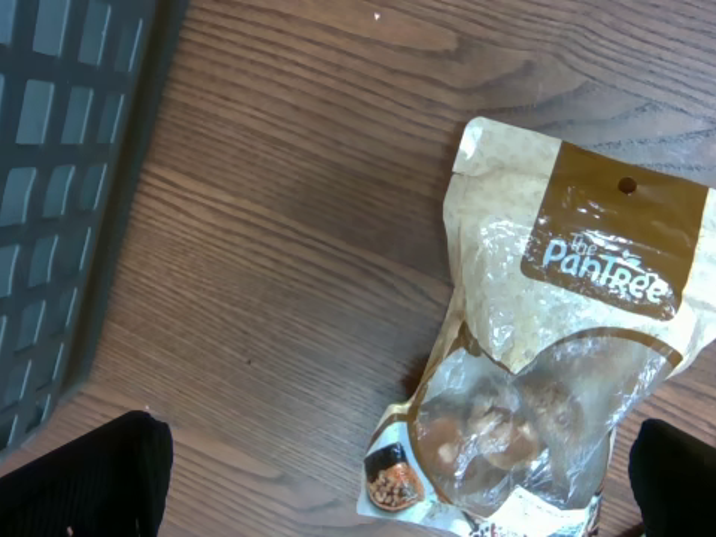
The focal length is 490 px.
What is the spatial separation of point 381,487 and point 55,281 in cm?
19.9

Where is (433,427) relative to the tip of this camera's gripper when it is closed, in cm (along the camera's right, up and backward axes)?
(3.3, -5.0, -15.8)

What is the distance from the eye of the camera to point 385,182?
10.54 inches

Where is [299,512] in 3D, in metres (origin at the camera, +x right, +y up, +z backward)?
(-0.039, -0.162, -0.325)

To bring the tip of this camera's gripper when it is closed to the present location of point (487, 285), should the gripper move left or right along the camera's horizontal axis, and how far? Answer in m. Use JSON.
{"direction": "right", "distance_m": 0.055}

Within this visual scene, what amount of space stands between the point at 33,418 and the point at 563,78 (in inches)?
13.65

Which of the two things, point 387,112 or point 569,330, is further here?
point 387,112

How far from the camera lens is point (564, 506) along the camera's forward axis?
22.7cm

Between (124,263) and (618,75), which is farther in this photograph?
(124,263)

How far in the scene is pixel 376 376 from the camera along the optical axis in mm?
290

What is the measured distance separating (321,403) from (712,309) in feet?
0.71

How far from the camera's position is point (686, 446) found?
0.247 ft

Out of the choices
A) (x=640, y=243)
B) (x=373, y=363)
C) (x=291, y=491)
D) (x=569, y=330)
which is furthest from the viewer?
(x=291, y=491)

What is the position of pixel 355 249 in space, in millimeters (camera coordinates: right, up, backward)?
(-1, 11, -279)

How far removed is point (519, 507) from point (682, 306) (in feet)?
0.41

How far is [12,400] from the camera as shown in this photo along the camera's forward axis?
0.873 feet

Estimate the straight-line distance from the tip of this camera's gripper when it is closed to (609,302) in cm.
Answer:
15.7

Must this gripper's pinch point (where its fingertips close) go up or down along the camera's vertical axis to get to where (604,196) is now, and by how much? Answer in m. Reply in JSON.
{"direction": "up", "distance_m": 0.066}

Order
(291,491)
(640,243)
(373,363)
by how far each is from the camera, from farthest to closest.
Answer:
(291,491) > (373,363) > (640,243)

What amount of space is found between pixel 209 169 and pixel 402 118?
0.389ft

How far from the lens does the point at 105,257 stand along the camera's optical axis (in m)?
0.32

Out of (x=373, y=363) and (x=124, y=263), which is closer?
(x=373, y=363)

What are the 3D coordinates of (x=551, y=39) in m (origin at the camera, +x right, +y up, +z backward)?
(0.096, 0.114, -0.232)

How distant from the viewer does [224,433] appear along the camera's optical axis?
328 mm

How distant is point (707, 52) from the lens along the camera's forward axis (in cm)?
21.5

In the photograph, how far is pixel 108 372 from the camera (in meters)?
0.34

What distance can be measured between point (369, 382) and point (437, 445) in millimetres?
59
